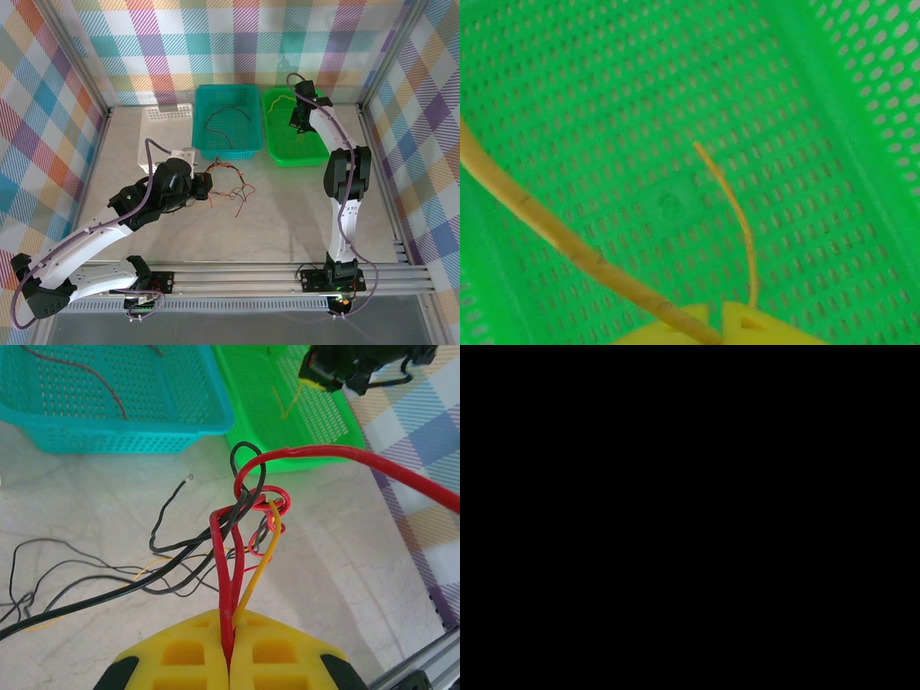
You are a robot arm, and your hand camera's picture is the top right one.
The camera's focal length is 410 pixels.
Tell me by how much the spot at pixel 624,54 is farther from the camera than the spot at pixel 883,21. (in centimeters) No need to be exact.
6
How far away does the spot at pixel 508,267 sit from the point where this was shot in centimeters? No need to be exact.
21
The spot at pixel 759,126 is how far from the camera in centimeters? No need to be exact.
20
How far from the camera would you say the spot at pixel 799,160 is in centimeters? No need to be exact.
20
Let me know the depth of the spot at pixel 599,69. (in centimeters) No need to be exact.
21
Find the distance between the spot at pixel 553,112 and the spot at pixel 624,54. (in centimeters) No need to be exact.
5
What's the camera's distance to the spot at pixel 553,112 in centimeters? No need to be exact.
21
